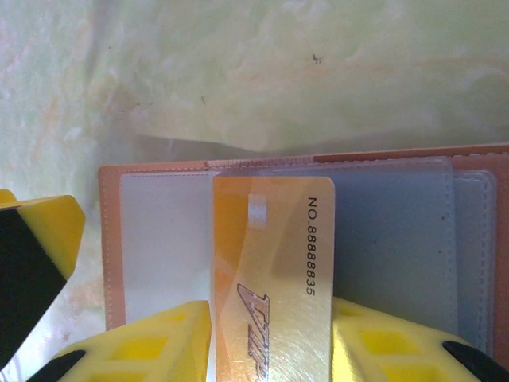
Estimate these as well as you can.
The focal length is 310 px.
Prompt: If the tan-gold credit card seen at column 273, row 222 slid steadily rightward across the picture while the wallet stayed put, would their side-to-side gap shrink at first?
Response: yes

Prompt: If a robot used the tan-gold credit card seen at column 273, row 222's position as its estimate of where the wallet is, which way would that estimate be off in the image, left or right?
Response: left

